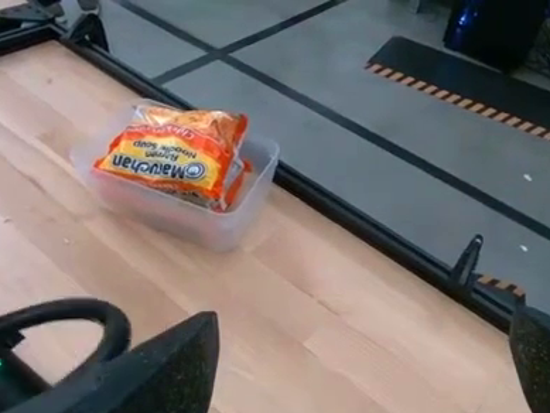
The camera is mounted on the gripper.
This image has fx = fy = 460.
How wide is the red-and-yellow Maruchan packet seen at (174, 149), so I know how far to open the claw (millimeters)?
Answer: Roughly 128 mm.
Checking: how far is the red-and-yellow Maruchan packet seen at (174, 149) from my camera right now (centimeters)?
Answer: Roughly 45 cm.
